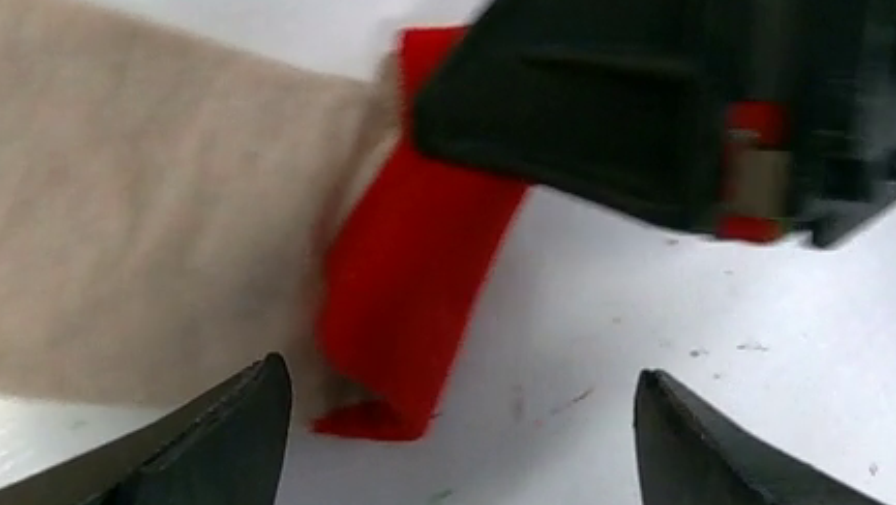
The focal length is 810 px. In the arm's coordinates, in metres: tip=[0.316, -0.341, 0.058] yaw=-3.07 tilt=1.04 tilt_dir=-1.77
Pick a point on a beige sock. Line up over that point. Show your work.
Beige sock: at (90, 199)
Spot straight below the gripper: (403, 381)
Gap right in the image ≈ -0.066 m
Gap up in the image ≈ 0.037 m
Image right, in the arm's axes = (cos(yaw), sin(yaw)) = (cos(-3.07), sin(-3.07)) = (-0.997, -0.072)
Image up, in the arm's axes = (-sin(yaw), cos(yaw)) = (0.072, -0.997)
Move = gap right · image right + gap up · image up = -0.066 · (-0.997, -0.072) + 0.037 · (0.072, -0.997) = (0.068, -0.032) m
Goal = tip + move = (0.316, -0.341) + (0.068, -0.032) = (0.384, -0.373) m
Distance to move = √(0.068² + (-0.032)²) = 0.075 m
Lined up to begin with (within 0.02 m)? 0.075 ≥ 0.02, so no
